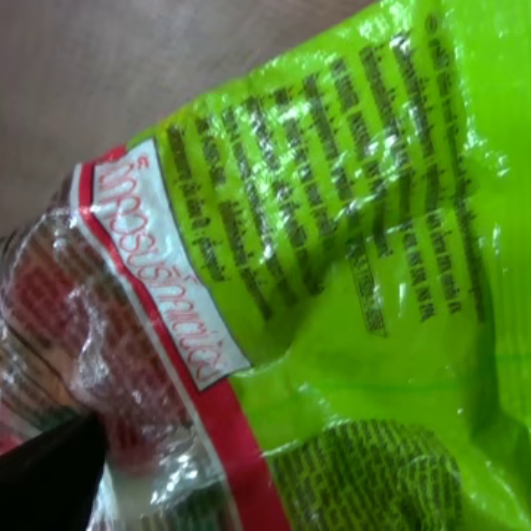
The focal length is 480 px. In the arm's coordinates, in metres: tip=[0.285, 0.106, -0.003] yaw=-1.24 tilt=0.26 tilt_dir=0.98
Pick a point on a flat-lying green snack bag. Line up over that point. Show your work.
Flat-lying green snack bag: pixel (320, 285)
Where the gripper would land: (333, 439)
Gap right in the image ≈ -0.003 m
Gap up in the image ≈ 0.032 m
Image right, in the arm's axes = (cos(yaw), sin(yaw)) = (cos(-1.24), sin(-1.24)) = (0.325, -0.946)
Image up, in the arm's axes = (-sin(yaw), cos(yaw)) = (0.946, 0.325)
Move = gap right × image right + gap up × image up = -0.003 × (0.325, -0.946) + 0.032 × (0.946, 0.325) = (0.029, 0.013) m
Target = tip + move = (0.285, 0.106) + (0.029, 0.013) = (0.314, 0.119) m
Distance to move = √(0.029² + 0.013²) = 0.032 m
Lined up to begin with (within 0.02 m)? 0.032 ≥ 0.02, so no
